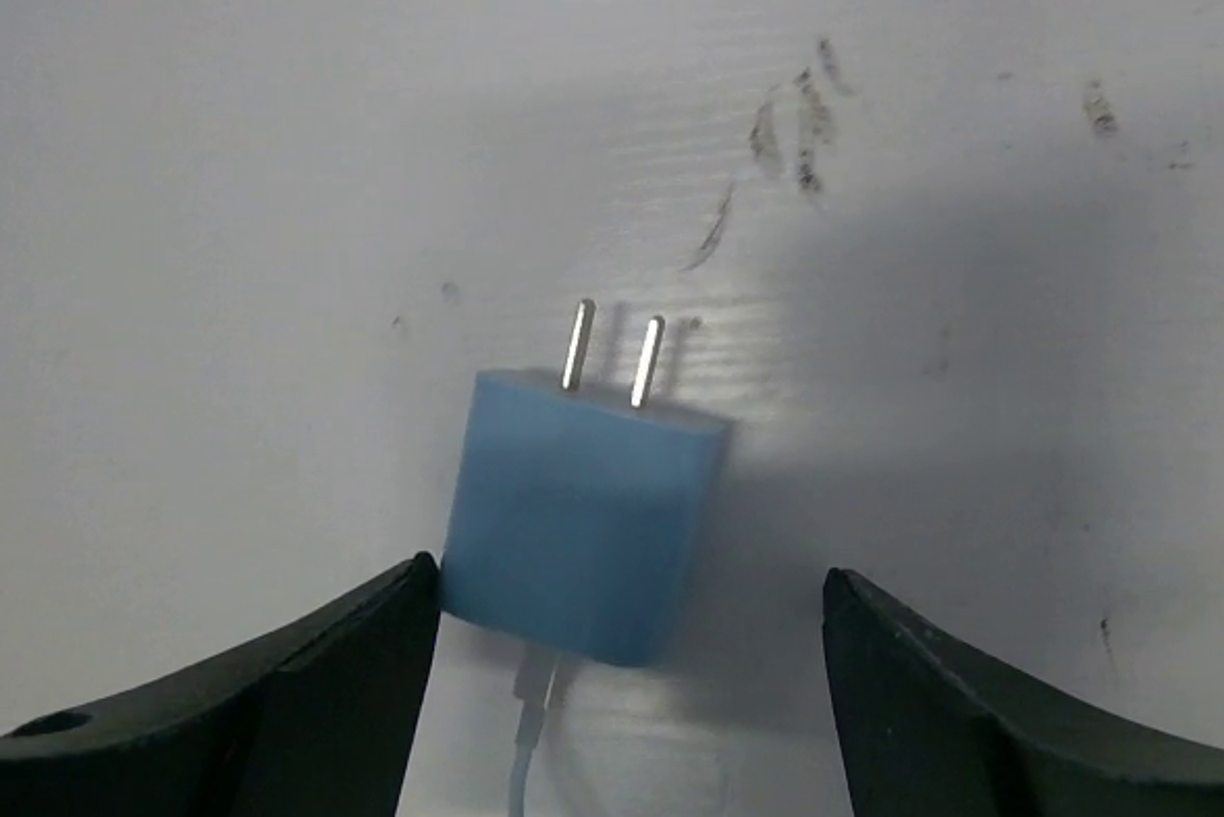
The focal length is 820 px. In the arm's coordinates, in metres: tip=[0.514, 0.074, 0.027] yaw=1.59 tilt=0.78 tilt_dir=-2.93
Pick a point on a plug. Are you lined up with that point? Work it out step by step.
Plug: pixel (584, 481)
Where the gripper would land if it went straight down: (629, 584)
Error right in the image ≈ -0.006 m
Error up in the image ≈ 0.019 m
Image right, in the arm's axes = (cos(yaw), sin(yaw)) = (cos(1.59), sin(1.59)) = (-0.019, 1.000)
Image up, in the arm's axes = (-sin(yaw), cos(yaw)) = (-1.000, -0.019)
Move = error right × image right + error up × image up = -0.006 × (-0.019, 1.000) + 0.019 × (-1.000, -0.019) = (-0.019, -0.006) m
Goal = tip + move = (0.514, 0.074) + (-0.019, -0.006) = (0.495, 0.068) m
Distance to move = √((-0.019)² + (-0.006)²) = 0.01992 m
Lined up (within 0.02 m)? 0.01992 < 0.02, so yes
